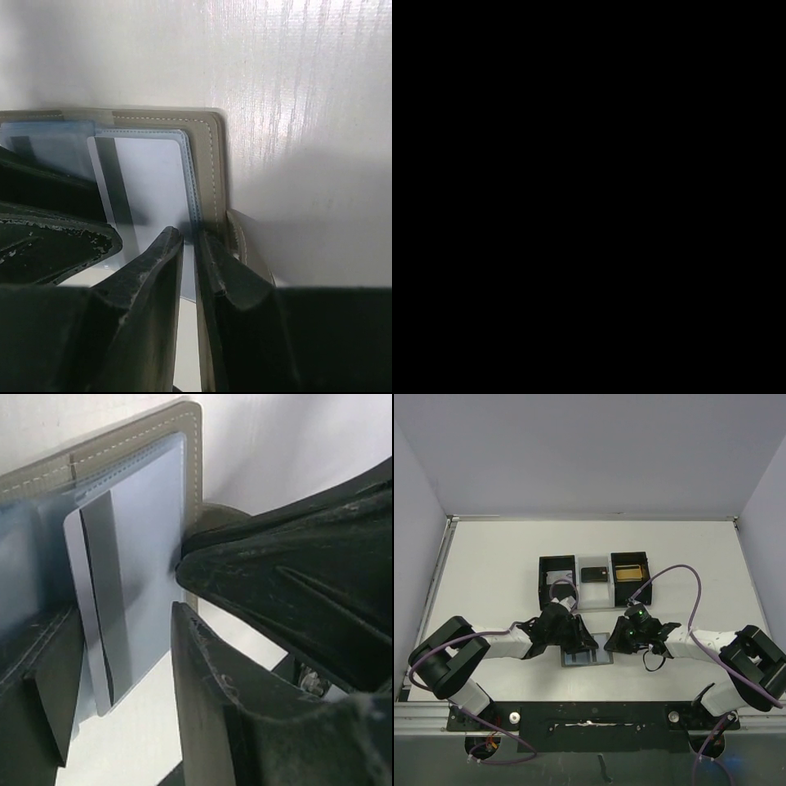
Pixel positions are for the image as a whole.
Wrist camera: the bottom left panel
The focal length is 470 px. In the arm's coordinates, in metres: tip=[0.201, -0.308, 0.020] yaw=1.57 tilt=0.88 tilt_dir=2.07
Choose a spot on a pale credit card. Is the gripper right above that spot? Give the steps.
Pale credit card: at (134, 552)
Going straight down, the gripper lands at: (111, 599)
Offset right in the image: about 0.012 m
Offset up in the image: about 0.013 m
Image right, in the arm's axes = (cos(yaw), sin(yaw)) = (cos(1.57), sin(1.57)) = (0.001, 1.000)
Image up, in the arm's axes = (-sin(yaw), cos(yaw)) = (-1.000, 0.001)
Move = offset right * image right + offset up * image up = 0.012 * (0.001, 1.000) + 0.013 * (-1.000, 0.001) = (-0.013, 0.012) m
Goal = tip + move = (0.201, -0.308) + (-0.013, 0.012) = (0.188, -0.296) m
Length of the move = sqrt((-0.013)^2 + 0.012^2) = 0.018 m
Lined up (within 0.02 m)? 0.018 < 0.02, so yes
